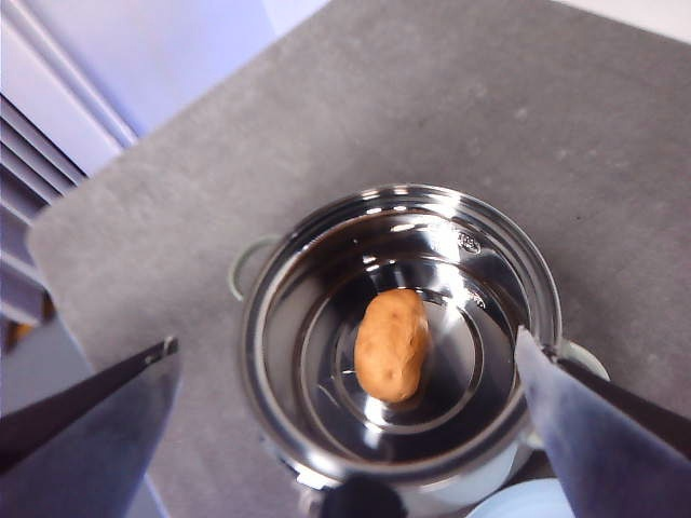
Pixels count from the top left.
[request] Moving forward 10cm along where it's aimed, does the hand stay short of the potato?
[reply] Yes
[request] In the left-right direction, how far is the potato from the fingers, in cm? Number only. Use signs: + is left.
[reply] -3.0
